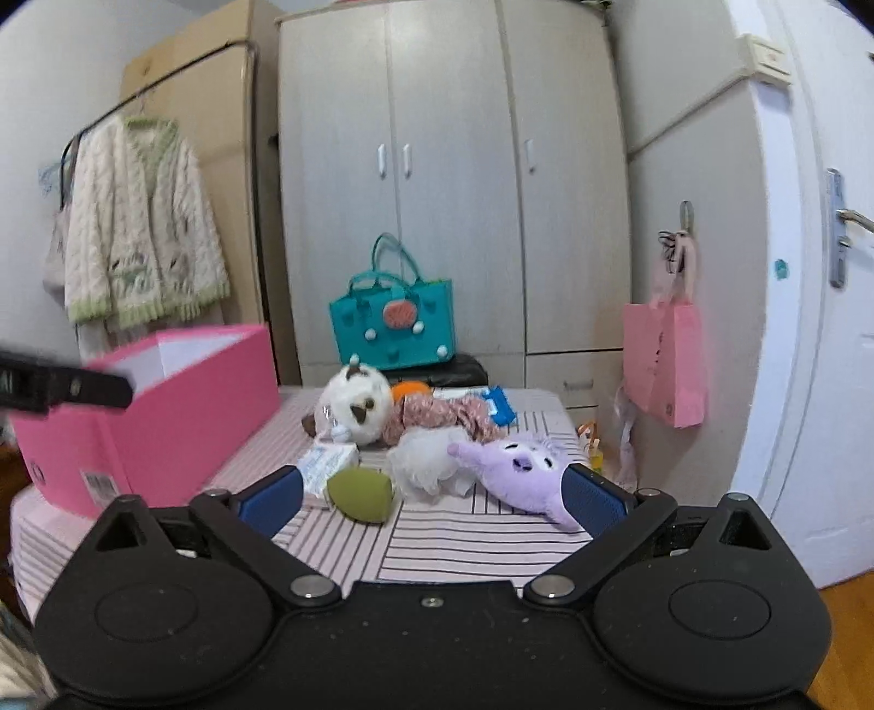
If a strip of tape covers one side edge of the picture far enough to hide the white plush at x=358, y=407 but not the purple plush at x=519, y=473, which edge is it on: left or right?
left
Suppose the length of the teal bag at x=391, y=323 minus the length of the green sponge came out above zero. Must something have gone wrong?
no
